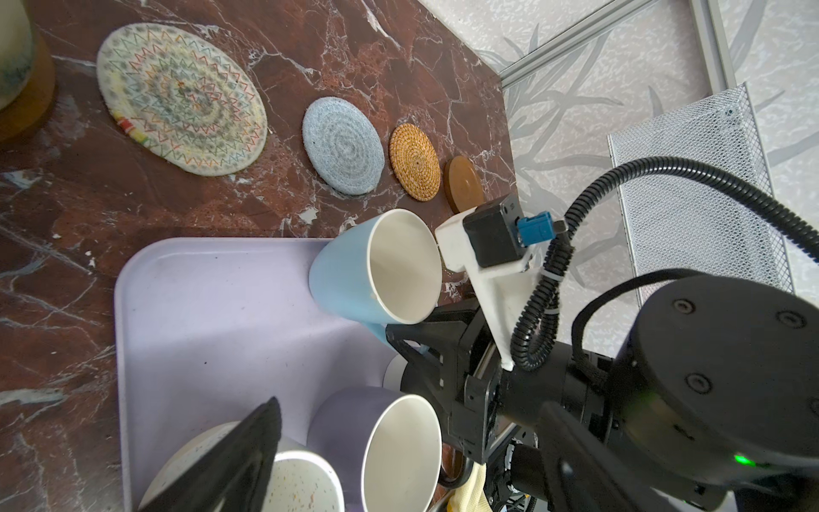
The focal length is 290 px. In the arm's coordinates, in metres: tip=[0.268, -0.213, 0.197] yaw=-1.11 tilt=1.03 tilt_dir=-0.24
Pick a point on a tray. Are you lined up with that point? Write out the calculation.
Tray: at (226, 335)
Where the gripper would land if lowered straight down: (225, 373)
Gap right in the image ≈ -0.004 m
Gap up in the image ≈ 0.026 m
Image right, in the arm's axes = (cos(yaw), sin(yaw)) = (cos(-1.11), sin(-1.11)) = (0.445, -0.896)
Image up, in the arm's axes = (-sin(yaw), cos(yaw)) = (0.896, 0.445)
Move = gap right × image right + gap up × image up = -0.004 × (0.445, -0.896) + 0.026 × (0.896, 0.445) = (0.022, 0.015) m
Goal = tip + move = (0.268, -0.213) + (0.022, 0.015) = (0.290, -0.198) m
Distance to move = √(0.022² + 0.015²) = 0.027 m
Lined up (within 0.02 m)? 0.027 ≥ 0.02, so no
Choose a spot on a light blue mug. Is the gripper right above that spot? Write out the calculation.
Light blue mug: at (390, 240)
Where the gripper would land if lowered straight down: (225, 373)
Gap right in the image ≈ 0.097 m
Gap up in the image ≈ 0.103 m
Image right, in the arm's axes = (cos(yaw), sin(yaw)) = (cos(-1.11), sin(-1.11)) = (0.445, -0.896)
Image up, in the arm's axes = (-sin(yaw), cos(yaw)) = (0.896, 0.445)
Move = gap right × image right + gap up × image up = 0.097 × (0.445, -0.896) + 0.103 × (0.896, 0.445) = (0.135, -0.041) m
Goal = tip + move = (0.268, -0.213) + (0.135, -0.041) = (0.403, -0.254) m
Distance to move = √(0.135² + (-0.041)²) = 0.141 m
Lined up (within 0.02 m)? 0.141 ≥ 0.02, so no
